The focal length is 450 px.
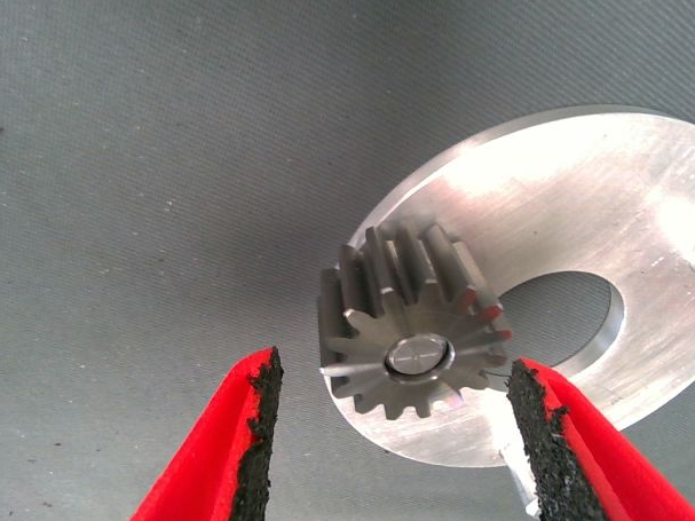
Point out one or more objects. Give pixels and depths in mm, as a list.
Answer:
- plate [622, 203]: 108 mm

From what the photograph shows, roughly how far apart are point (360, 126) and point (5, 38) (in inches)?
2.69

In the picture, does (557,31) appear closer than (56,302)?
Yes

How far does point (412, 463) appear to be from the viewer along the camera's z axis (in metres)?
0.175

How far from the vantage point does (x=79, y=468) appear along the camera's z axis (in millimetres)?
154

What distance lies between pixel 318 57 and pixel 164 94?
0.105 ft

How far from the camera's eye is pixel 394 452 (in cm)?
15.9

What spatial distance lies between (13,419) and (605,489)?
0.160 m

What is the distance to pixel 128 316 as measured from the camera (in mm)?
120

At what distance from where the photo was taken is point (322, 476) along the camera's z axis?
0.567ft

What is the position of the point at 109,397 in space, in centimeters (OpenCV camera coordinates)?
(-7.3, 4.2, 13.7)

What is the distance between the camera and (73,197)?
10.0 centimetres

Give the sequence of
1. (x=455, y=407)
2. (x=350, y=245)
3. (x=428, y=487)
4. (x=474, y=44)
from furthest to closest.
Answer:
(x=428, y=487)
(x=455, y=407)
(x=350, y=245)
(x=474, y=44)

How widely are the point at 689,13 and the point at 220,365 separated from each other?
0.145 m

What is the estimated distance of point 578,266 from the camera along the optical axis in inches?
4.64

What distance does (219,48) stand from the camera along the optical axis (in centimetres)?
8.7

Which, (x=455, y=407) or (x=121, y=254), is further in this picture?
(x=455, y=407)

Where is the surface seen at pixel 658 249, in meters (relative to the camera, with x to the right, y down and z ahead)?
(0.084, -0.003, 0.118)
